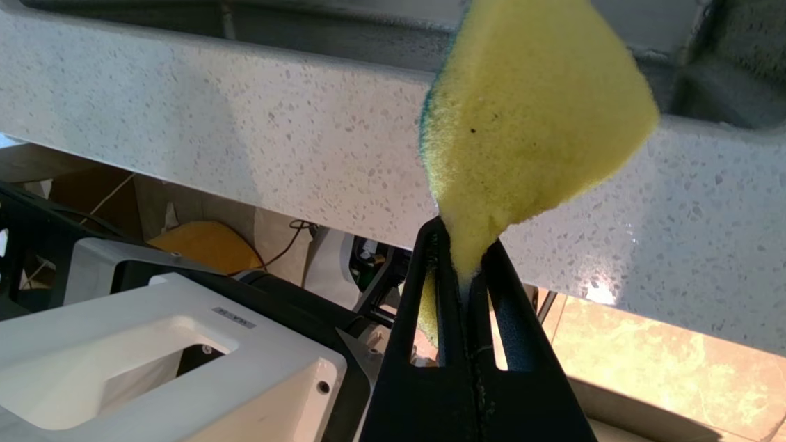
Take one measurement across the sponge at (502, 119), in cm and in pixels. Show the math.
Physical size ≈ 5.4 cm
Edges: (428, 179), (613, 31)
Apparent size = √((613 − 428)² + (179 − 31)²) = 237 px
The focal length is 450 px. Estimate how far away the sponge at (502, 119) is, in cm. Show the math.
Depth = focal length × physical size ÷ apparent size = 450 × 5.4 ÷ 237 = 10.3 cm
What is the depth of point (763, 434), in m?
1.164
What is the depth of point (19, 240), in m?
0.472
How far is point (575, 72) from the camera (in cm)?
10.1
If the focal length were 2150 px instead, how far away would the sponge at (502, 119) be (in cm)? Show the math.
Depth = focal length × physical size ÷ apparent size = 2150 × 5.4 ÷ 237 = 49.0 cm
